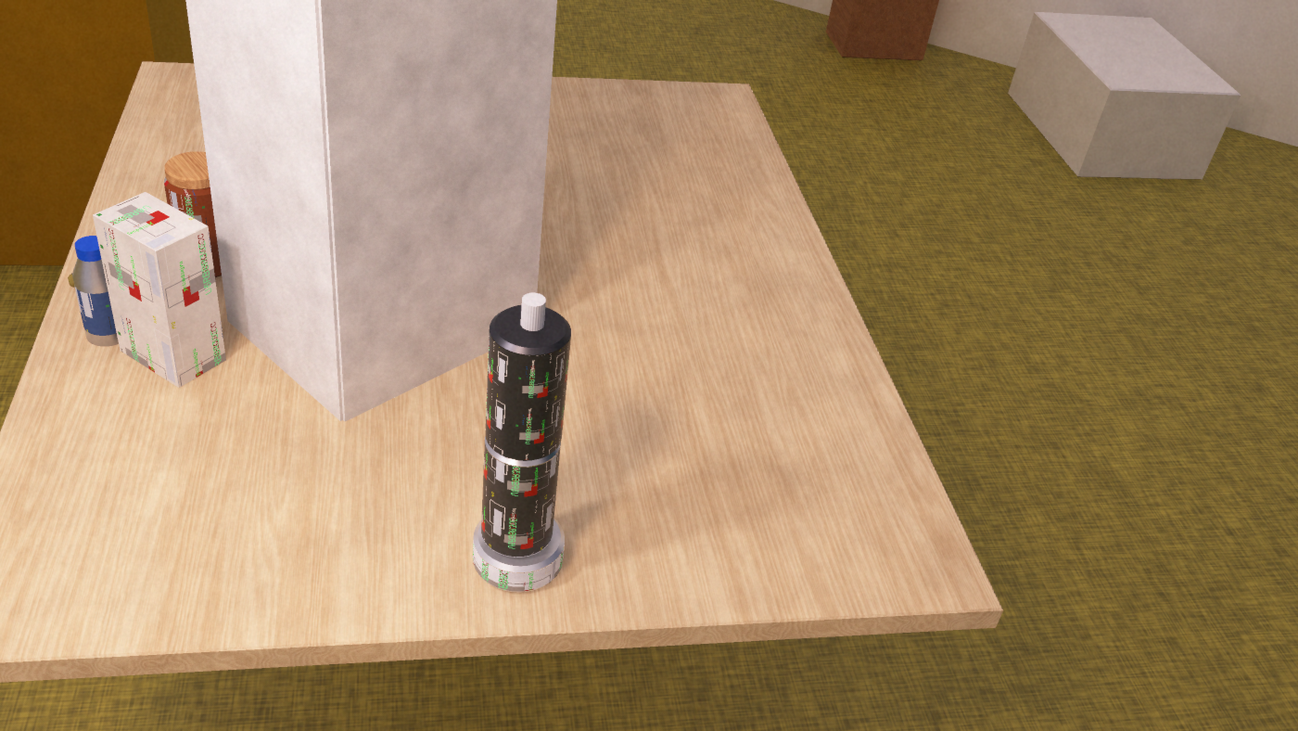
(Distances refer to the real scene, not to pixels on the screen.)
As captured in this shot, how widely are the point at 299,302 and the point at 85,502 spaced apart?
10.83 inches

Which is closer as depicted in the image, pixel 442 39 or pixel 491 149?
pixel 442 39

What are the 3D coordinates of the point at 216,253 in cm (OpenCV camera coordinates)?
(-50.7, -13.1, 140.5)

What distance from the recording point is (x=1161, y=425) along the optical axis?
2.499 m

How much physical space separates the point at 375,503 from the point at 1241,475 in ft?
6.252

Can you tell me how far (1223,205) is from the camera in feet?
10.833

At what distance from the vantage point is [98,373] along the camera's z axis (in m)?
1.275

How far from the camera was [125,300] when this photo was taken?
1244 mm

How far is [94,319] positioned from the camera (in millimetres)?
1287

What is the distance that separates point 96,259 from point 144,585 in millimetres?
381

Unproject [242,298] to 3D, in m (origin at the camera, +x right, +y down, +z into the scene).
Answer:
(-0.446, -0.074, 1.314)

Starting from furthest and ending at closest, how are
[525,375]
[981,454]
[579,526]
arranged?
[981,454] > [579,526] > [525,375]

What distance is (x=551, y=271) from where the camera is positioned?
152.0cm

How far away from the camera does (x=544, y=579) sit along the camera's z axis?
1.106 m

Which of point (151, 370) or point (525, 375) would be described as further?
point (151, 370)

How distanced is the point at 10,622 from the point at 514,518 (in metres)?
0.434

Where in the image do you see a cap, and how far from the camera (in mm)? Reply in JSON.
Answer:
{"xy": [533, 312], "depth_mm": 947}

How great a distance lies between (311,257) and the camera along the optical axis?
1.160 meters
